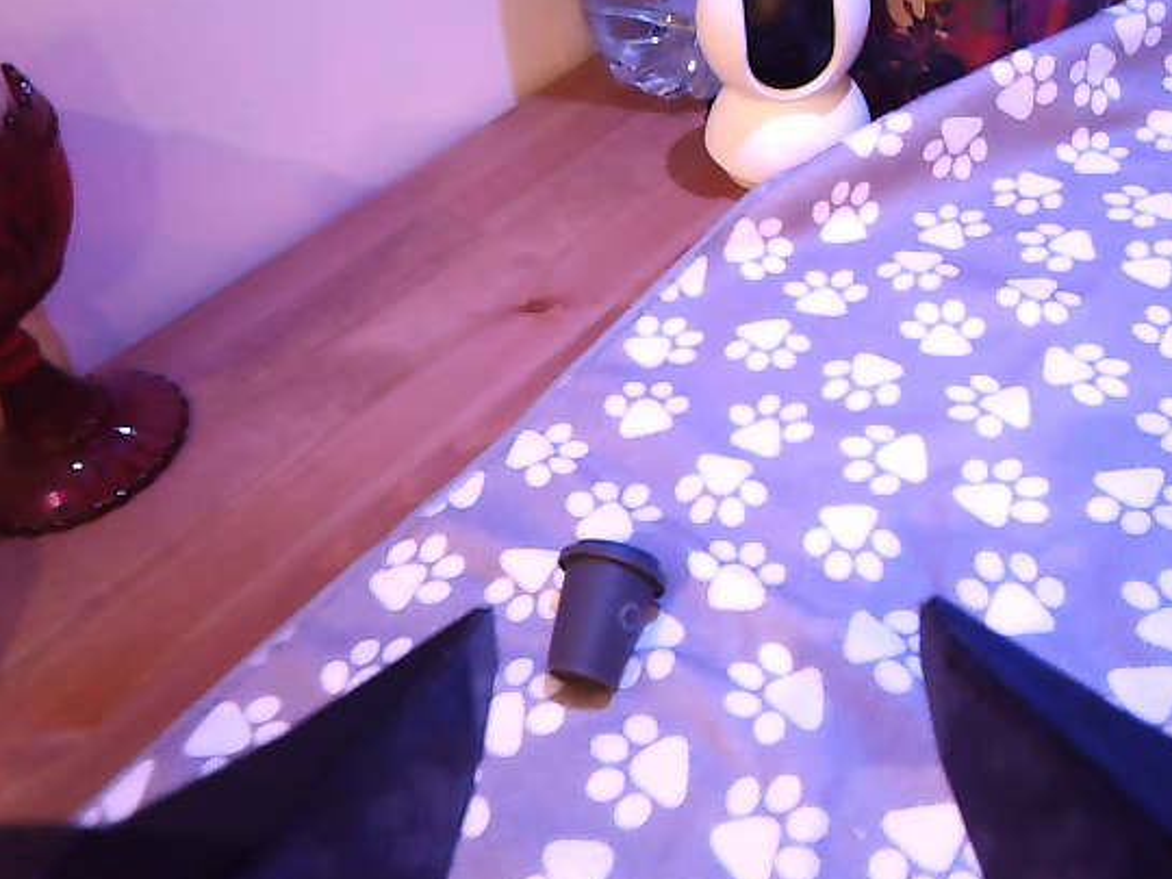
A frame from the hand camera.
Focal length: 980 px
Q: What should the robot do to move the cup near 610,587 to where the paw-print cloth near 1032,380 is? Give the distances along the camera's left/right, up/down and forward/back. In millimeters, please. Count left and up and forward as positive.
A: -157, 66, 73
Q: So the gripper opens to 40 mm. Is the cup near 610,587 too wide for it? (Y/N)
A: N
